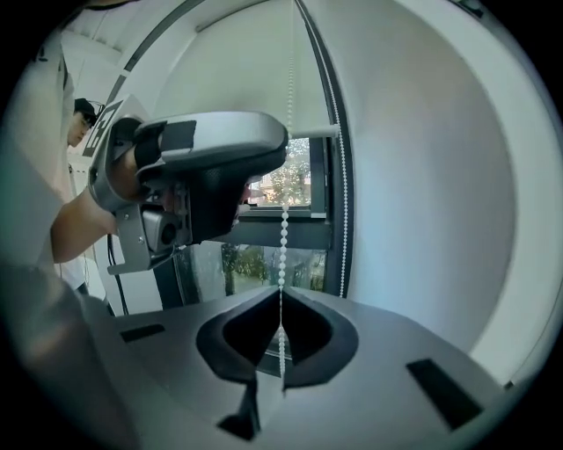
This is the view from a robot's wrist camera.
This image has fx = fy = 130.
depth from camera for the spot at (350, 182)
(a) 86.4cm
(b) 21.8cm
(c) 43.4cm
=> (b)
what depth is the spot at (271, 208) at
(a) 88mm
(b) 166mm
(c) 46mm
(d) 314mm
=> (d)
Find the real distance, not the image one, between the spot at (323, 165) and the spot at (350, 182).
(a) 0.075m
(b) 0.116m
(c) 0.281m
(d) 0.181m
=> (a)
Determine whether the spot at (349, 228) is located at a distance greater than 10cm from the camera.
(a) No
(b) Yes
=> (b)
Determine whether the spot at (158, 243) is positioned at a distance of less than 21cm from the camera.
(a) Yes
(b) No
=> (a)
